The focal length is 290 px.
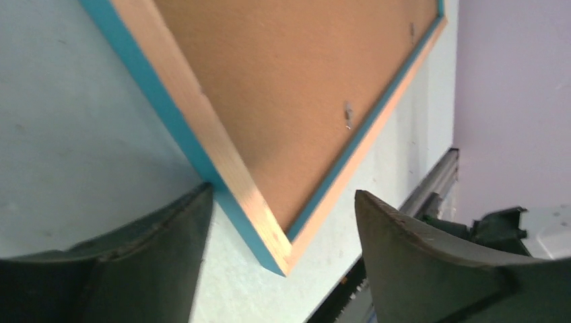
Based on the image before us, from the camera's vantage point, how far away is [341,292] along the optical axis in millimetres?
290

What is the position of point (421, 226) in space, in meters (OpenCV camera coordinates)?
(0.044, 0.021, 0.093)

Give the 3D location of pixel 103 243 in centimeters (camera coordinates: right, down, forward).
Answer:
(-4.9, 2.2, 7.7)

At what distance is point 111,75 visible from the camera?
0.372 ft

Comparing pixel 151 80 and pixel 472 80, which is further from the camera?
pixel 472 80

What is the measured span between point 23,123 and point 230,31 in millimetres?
97

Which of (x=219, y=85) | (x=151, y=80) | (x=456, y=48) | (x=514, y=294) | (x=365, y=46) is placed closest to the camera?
(x=514, y=294)

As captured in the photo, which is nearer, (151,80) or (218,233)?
(151,80)

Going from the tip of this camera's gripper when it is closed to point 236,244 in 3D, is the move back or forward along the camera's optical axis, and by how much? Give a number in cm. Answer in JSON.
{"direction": "forward", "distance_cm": 2.4}

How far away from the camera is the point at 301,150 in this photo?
20.5cm

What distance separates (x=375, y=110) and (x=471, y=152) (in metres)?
0.504

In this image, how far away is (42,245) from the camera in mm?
102

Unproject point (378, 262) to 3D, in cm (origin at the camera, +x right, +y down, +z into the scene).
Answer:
(3.6, 3.9, 11.2)

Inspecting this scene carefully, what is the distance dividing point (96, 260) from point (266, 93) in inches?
5.24

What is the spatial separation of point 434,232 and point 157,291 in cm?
8.6

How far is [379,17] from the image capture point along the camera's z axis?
27.7 cm

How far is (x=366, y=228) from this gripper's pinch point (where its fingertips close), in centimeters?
4.4

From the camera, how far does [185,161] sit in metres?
0.142

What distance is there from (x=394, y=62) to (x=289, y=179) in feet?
0.667

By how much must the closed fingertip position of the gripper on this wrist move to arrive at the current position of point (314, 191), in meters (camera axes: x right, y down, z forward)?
(0.022, 0.004, 0.074)

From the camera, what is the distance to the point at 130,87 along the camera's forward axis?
0.119m

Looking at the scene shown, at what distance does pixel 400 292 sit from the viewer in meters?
0.091

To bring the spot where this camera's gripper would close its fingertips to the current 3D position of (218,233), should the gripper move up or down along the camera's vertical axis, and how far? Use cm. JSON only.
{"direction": "down", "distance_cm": 2.2}

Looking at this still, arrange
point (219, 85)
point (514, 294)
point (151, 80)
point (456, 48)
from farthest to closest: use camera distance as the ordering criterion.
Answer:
point (456, 48)
point (219, 85)
point (151, 80)
point (514, 294)

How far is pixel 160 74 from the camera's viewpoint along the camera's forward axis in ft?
0.367

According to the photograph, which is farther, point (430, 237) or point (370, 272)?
point (370, 272)

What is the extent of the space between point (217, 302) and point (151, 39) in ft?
0.460
